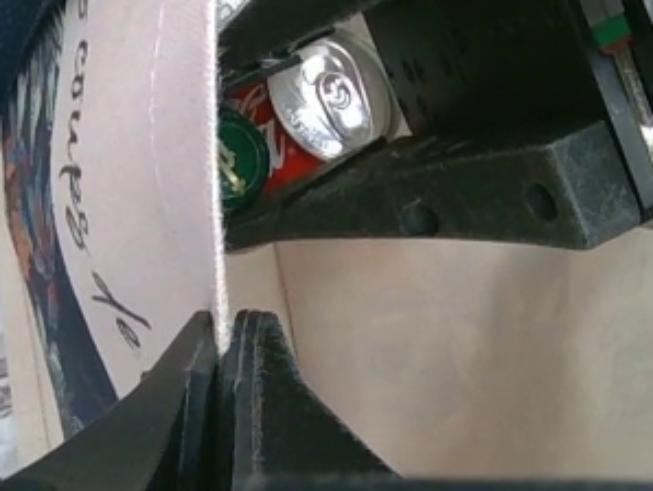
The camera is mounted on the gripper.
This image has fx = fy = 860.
| pixel (152, 1)/pixel (542, 73) closer to camera | pixel (152, 1) |
| closest to lens, pixel (3, 299) or pixel (579, 31) | pixel (579, 31) |
| pixel (494, 126) observed depth | 17.5 centimeters |
| distance from camera to pixel (507, 215) | 16.4 centimeters |
